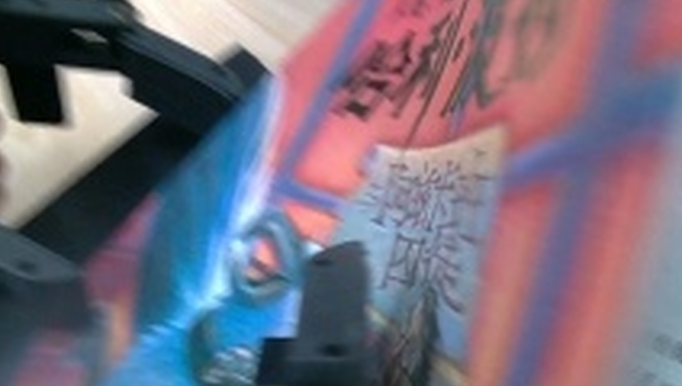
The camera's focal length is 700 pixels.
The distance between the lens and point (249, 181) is eighteen centimetres.
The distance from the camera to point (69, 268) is sixteen centimetres.
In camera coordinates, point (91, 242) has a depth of twenty-one centimetres.
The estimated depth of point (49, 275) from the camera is fifteen centimetres.
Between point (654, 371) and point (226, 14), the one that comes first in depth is point (654, 371).
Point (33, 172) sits thirty-four centimetres from the camera.
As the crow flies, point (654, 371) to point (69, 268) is thirteen centimetres.
